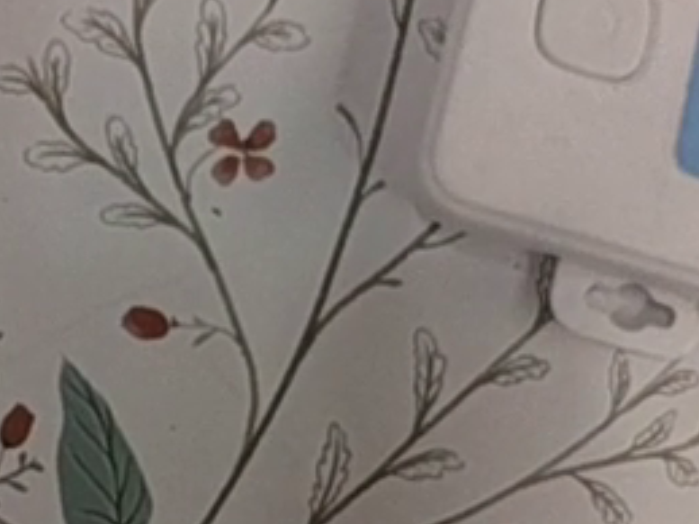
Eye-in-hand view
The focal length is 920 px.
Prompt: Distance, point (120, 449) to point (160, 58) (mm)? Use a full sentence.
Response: The straight-line distance between point (120, 449) and point (160, 58) is 67 mm.

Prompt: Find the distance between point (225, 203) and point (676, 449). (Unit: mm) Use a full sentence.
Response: A straight line from point (225, 203) to point (676, 449) would be 87 mm long.

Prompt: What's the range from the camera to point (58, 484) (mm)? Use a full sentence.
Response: From the viewpoint of this photo, point (58, 484) is 154 mm away.

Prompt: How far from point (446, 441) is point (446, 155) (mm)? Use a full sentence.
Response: The direct distance between point (446, 155) and point (446, 441) works out to 54 mm.

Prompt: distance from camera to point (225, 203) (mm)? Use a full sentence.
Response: Point (225, 203) sits 152 mm from the camera.

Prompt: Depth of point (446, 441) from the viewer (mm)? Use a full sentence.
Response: Looking through the camera, point (446, 441) is about 151 mm away.

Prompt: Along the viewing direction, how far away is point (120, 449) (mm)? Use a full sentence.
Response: Relative to the camera, point (120, 449) sits at a depth of 153 mm.

